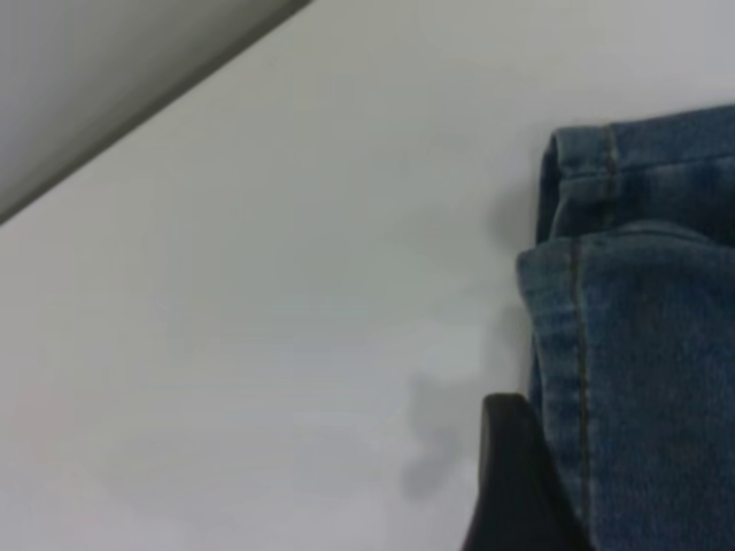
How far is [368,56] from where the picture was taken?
0.267 m

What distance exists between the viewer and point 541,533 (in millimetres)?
84

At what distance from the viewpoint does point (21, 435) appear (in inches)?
12.43

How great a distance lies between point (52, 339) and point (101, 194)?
0.068 meters

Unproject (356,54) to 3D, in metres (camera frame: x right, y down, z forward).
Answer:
(-0.007, -0.087, 0.269)

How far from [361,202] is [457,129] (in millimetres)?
44

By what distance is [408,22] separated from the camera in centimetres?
26.2

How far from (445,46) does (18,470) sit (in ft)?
0.837

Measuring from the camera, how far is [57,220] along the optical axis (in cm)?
32.1

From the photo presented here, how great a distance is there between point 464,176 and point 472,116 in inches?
0.84

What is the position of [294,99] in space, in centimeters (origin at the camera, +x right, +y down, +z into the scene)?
(-3.2, -7.3, 27.8)

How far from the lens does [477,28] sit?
25.1 centimetres

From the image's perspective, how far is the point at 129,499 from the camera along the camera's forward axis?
0.290m

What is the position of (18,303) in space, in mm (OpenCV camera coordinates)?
(-163, 9, 325)

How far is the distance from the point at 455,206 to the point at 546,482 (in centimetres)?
16.1

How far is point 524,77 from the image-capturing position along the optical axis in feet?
0.798

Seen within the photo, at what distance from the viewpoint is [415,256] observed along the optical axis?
0.252 metres

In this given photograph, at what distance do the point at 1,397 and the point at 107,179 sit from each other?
111 mm
